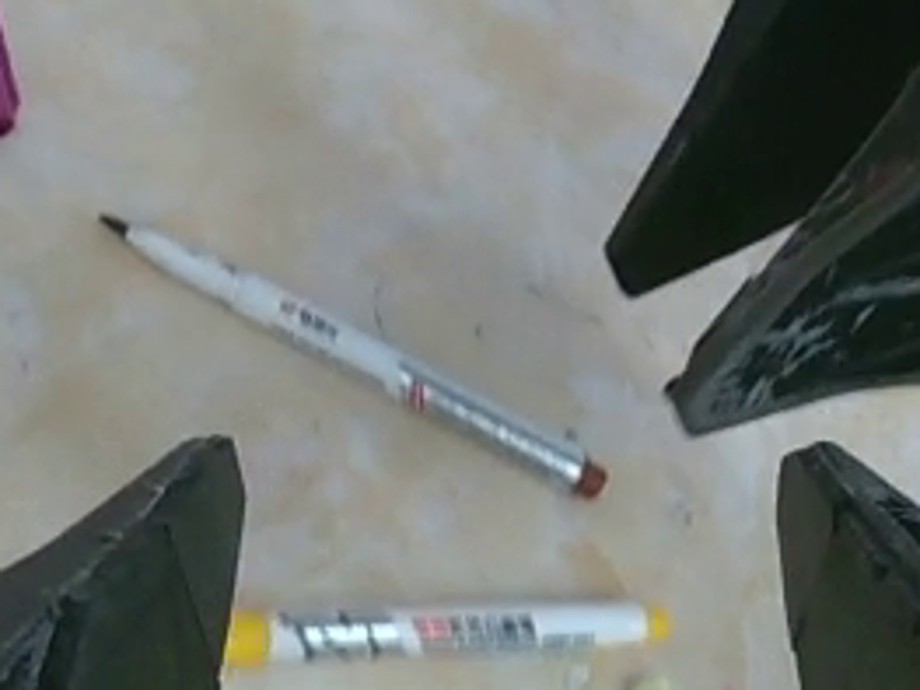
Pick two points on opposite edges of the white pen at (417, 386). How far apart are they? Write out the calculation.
Physical size ~ 13.4 cm
Endpoints: (104, 220), (602, 484)
Apparent size = sqrt((602 - 104)**2 + (484 - 220)**2) = 564 px
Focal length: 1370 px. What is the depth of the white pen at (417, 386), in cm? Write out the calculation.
Depth = focal length * physical size / apparent size = 1370 * 13.4 / 564 = 32.5 cm
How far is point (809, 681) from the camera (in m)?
0.14
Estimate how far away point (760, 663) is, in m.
0.34
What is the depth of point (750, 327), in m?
0.22
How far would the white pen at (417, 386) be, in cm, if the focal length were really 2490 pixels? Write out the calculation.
Depth = focal length * physical size / apparent size = 2490 * 13.4 / 564 = 59.2 cm
